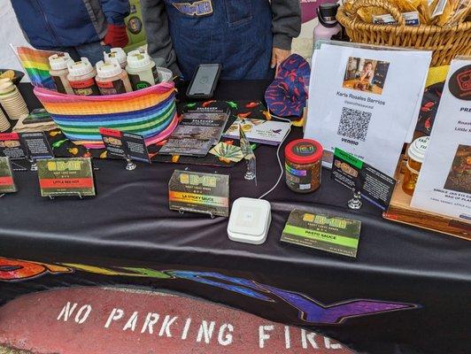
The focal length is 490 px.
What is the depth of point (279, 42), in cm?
154.2
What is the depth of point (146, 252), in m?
0.968
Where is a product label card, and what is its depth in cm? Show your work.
Position in the image: (322, 232)
Opposite edges: (285, 226), (359, 239)
Size in pixels = sqrt((359 - 285)^2 + (239 - 226)^2) = 75 px
Real size ≈ 13.8 cm
Distance = focal length * real size / size in pixels = 490 * 13.8 / 75 = 90.2 cm
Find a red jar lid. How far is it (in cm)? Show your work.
Position in the image: (304, 151)
Opposite edges: (284, 151), (323, 150)
Size in pixels = sqrt((323 - 284)^2 + (151 - 150)^2) = 39 px
Real size ≈ 7.4 cm
Distance = focal length * real size / size in pixels = 490 * 7.4 / 39 = 93.0 cm
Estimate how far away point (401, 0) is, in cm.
91.3
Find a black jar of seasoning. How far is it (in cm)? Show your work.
Position in the image: (303, 165)
Opposite edges: (302, 192), (304, 139)
Size in pixels = sqrt((304 - 302)^2 + (192 - 139)^2) = 53 px
Real size ≈ 10.2 cm
Distance = focal length * real size / size in pixels = 490 * 10.2 / 53 = 94.3 cm
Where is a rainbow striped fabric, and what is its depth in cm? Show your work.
Position in the image: (112, 114)
Opposite edges: (50, 114), (176, 114)
Size in pixels = 176 - 50 = 126 px
Real size ≈ 27.8 cm
Distance = focal length * real size / size in pixels = 490 * 27.8 / 126 = 108.1 cm
